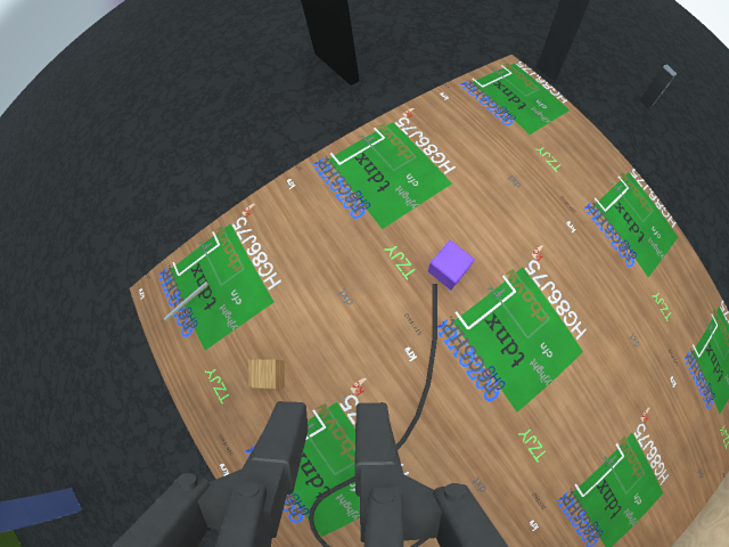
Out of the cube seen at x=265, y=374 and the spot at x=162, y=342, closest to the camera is the cube seen at x=265, y=374.
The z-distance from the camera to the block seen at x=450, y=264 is 37.2 centimeters.
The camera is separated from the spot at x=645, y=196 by 41.0 centimeters.
